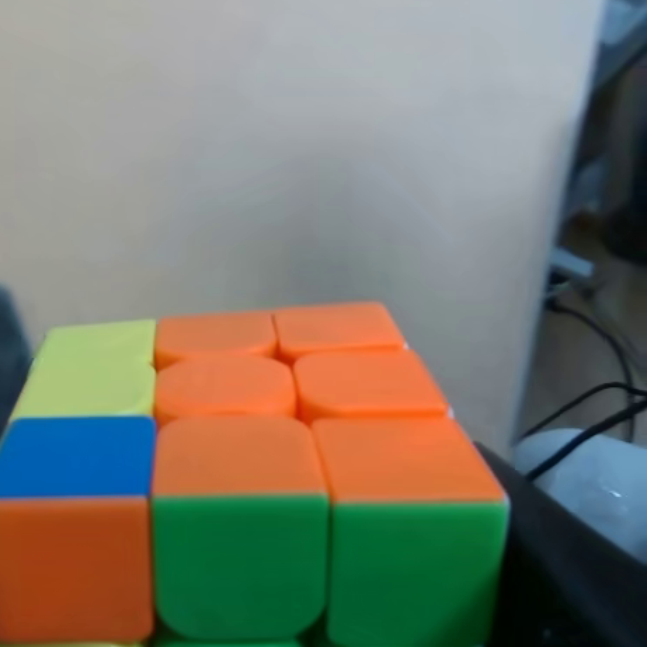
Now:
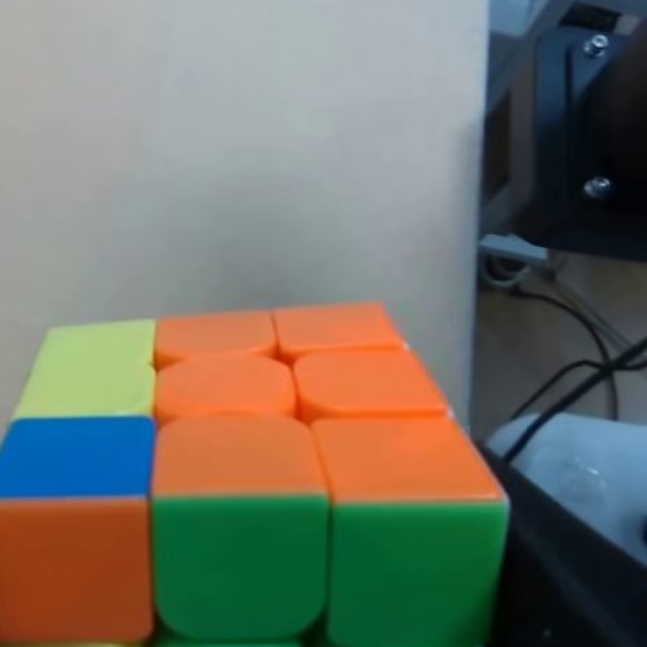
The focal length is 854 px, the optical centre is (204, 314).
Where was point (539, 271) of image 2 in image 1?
[577, 288]
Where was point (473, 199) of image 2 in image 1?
[556, 201]
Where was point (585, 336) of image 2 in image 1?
[614, 359]
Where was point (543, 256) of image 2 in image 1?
[587, 272]
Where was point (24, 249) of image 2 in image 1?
[98, 182]
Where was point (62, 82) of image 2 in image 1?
[158, 18]
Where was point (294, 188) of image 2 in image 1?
[376, 162]
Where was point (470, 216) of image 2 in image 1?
[551, 218]
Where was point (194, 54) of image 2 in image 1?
[295, 9]
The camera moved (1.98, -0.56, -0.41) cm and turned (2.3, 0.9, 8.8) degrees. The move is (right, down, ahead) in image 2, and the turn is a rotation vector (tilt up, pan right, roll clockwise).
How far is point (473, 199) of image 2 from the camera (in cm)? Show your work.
In image 1: (556, 201)
Lens distortion: small
Corrected for the turn = (556, 201) rotated by (-2.3, -0.9, -8.8) degrees = (520, 185)
Parallax in x = 520 − 473 = 47 px
Pixels from centre = 520 − 204 = 316 px
Depth = (focal length × move right − pixels from centre × move ahead) ÷ parallax = (854 × 1.98 − 316 × (-0.41)) ÷ 47 = (1690.92 − (-129.56)) ÷ 47 = 1820.48 ÷ 47 = 38.7 cm
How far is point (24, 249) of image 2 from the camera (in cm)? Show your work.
In image 1: (98, 182)
Lens distortion: small
Corrected for the turn = (98, 182) rotated by (-2.3, -0.9, -8.8) degrees = (69, 235)
Parallax in x = 69 − 24 = 45 px
Pixels from centre = 69 − 204 = -135 px
Depth = (focal length × move right − pixels from centre × move ahead) ÷ parallax = (854 × 1.98 − (-135) × (-0.41)) ÷ 45 = (1690.92 − 55.35) ÷ 45 = 1635.57 ÷ 45 = 36.3 cm
